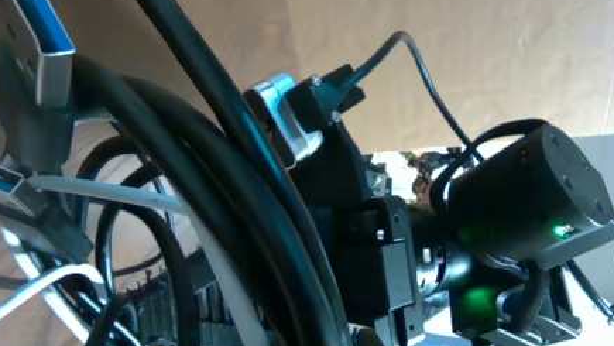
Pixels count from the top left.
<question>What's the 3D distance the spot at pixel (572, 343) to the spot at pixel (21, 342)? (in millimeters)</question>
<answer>339 millimeters</answer>
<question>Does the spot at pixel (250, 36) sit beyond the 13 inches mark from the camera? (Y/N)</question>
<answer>Y</answer>
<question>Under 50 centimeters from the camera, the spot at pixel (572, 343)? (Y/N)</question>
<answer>Y</answer>
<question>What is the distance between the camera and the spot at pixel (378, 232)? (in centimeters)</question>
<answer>18.8 centimeters</answer>
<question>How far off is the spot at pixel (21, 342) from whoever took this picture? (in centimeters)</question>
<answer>25.4 centimeters</answer>
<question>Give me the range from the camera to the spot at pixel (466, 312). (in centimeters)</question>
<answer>25.8 centimeters</answer>
